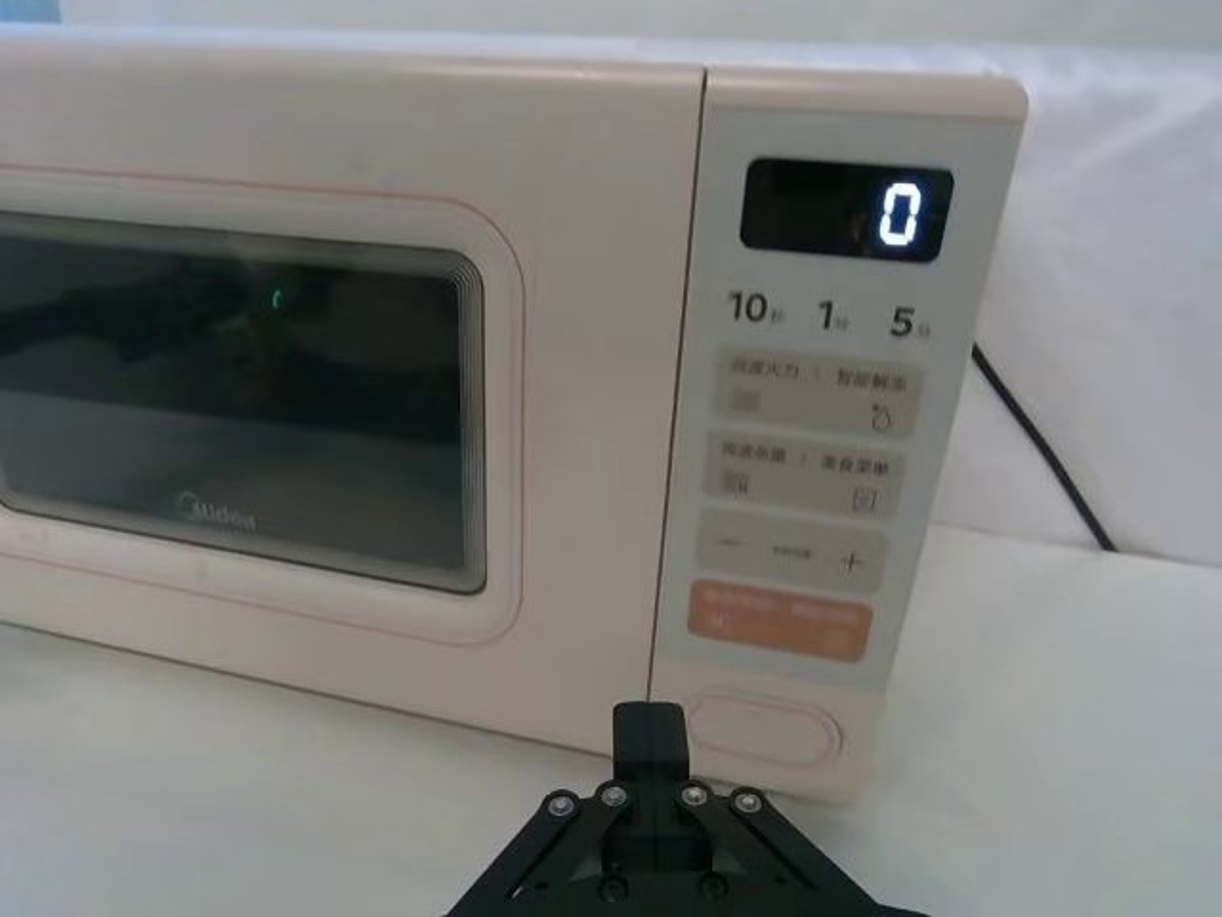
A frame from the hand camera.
> Looking at this photo, what's the depth of the orange rectangular key at pixel 781,625? Measure in centimeters. A rough figure will do. Write numbers in words.
twenty-five centimetres
> What is the real-world size of the orange rectangular key at pixel 781,625 at its longest? Measure in centimeters. A rough figure will do. Write numbers in words.
six centimetres
> What's the z-distance of the button at pixel 764,728 from the camera? Measure in centimeters. A rough figure will do. Write numbers in words.
twenty-seven centimetres
